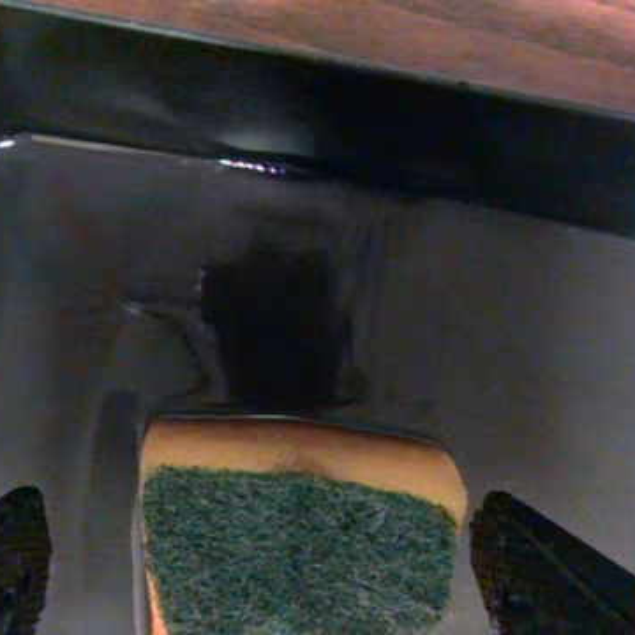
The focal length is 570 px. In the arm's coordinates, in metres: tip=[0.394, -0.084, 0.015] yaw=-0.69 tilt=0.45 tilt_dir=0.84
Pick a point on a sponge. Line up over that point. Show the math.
Sponge: pixel (302, 512)
Where the gripper would land: (259, 520)
Error right in the picture ≈ 0.007 m
Error up in the picture ≈ 0.002 m
Picture right, in the arm's axes = (cos(yaw), sin(yaw)) = (cos(-0.69), sin(-0.69)) = (0.771, -0.637)
Picture up, in the arm's axes = (-sin(yaw), cos(yaw)) = (0.637, 0.771)
Move = error right × picture right + error up × picture up = 0.007 × (0.771, -0.637) + 0.002 × (0.637, 0.771) = (0.007, -0.003) m
Goal = tip + move = (0.394, -0.084) + (0.007, -0.003) = (0.401, -0.087) m
Distance to move = √(0.007² + (-0.003)²) = 0.008 m
Lined up to begin with (within 0.02 m)? 0.008 < 0.02, so yes
